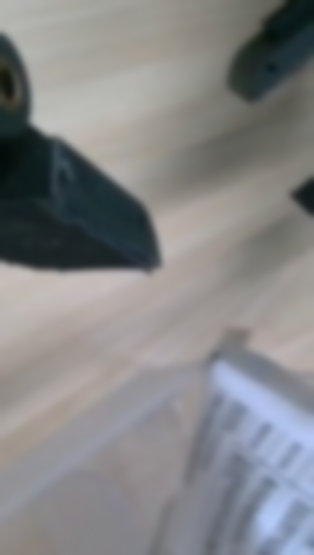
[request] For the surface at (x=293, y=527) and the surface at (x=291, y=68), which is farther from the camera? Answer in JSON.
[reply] {"estimate": "surface at (x=291, y=68)"}
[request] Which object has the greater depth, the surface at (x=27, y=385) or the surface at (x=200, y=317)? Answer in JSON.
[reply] {"estimate": "surface at (x=200, y=317)"}
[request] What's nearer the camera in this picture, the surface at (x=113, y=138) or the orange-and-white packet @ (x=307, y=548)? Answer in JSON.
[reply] {"estimate": "orange-and-white packet @ (x=307, y=548)"}
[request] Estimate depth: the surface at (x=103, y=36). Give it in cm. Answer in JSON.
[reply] {"estimate_cm": 26.1}
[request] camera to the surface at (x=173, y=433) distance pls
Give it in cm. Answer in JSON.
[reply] {"estimate_cm": 25.9}
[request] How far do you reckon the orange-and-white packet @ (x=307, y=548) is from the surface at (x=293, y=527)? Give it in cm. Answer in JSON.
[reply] {"estimate_cm": 0.7}
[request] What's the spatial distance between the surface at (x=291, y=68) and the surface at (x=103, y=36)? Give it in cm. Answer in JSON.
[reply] {"estimate_cm": 9.7}
